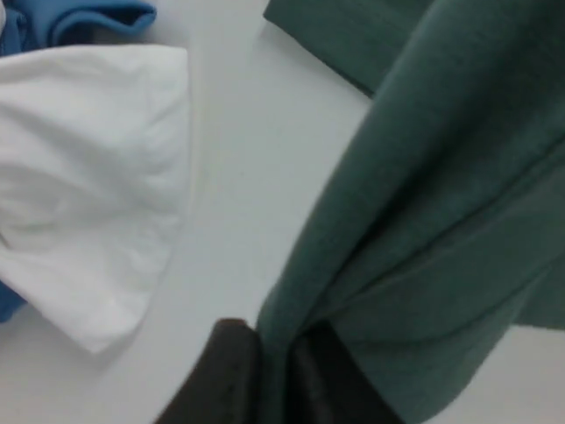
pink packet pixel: Not visible
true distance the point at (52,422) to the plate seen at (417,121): Not in view
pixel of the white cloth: (77,171)
